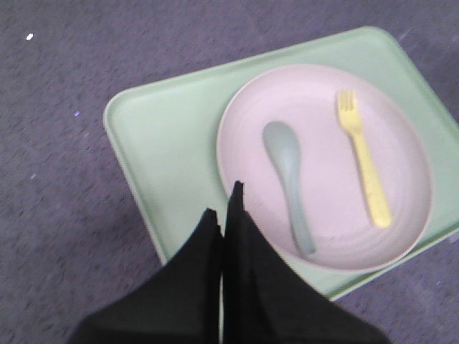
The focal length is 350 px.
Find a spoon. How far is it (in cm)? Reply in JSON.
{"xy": [280, 137], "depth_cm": 35.5}
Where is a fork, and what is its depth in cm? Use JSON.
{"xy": [348, 111], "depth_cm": 39.6}
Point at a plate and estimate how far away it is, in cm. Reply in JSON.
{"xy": [295, 94], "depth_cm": 38.9}
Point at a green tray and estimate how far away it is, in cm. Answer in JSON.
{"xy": [161, 123], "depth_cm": 35.2}
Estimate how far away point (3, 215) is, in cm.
29.9
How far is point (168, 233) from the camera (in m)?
0.315
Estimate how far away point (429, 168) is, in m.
0.368
